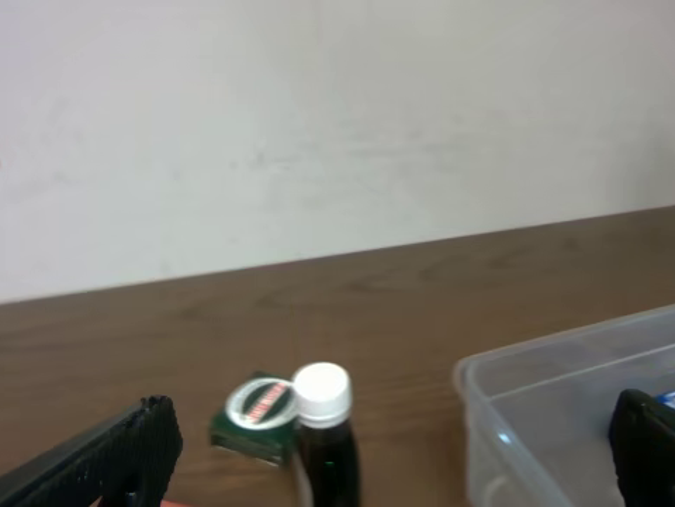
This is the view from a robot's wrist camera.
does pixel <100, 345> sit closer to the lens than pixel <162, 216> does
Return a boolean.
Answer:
True
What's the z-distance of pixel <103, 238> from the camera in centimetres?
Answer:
Around 57.4cm
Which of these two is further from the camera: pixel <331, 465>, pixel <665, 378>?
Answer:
Pixel <665, 378>
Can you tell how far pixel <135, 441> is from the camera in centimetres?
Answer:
Around 8.4cm
